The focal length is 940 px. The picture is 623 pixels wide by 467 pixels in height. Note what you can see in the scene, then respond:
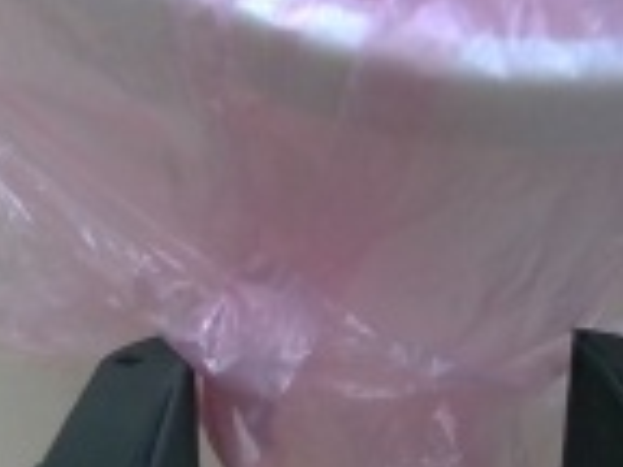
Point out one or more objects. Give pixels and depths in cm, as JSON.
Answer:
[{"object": "bag", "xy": [348, 404], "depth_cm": 9.1}]

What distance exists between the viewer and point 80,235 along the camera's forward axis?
103mm

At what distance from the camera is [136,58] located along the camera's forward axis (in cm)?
8.2

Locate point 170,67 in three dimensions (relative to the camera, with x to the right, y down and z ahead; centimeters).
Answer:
(-1.2, -1.4, 8.0)

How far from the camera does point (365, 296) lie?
0.088 meters

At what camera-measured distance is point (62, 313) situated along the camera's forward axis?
0.382 ft

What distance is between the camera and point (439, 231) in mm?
92

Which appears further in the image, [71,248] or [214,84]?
[71,248]

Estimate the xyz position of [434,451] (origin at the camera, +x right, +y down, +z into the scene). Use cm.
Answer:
(1.3, 2.3, 9.5)

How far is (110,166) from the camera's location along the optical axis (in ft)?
0.308

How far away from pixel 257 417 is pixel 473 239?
30 millimetres

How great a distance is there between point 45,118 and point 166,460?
0.037 metres

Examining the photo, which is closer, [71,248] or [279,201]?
[279,201]

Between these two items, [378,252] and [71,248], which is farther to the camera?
[71,248]

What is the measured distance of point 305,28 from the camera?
7.1 cm

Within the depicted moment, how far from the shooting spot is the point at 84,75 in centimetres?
8.7

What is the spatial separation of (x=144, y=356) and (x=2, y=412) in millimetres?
91

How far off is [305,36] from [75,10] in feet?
0.076
